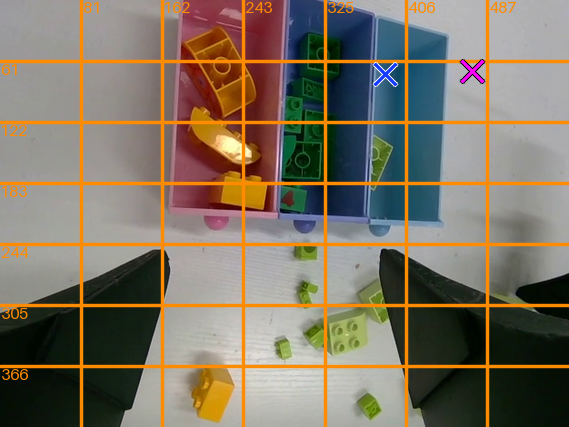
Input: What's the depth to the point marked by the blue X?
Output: 364 mm
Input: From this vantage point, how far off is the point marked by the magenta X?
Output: 409 mm
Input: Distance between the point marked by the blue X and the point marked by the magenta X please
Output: 125 mm
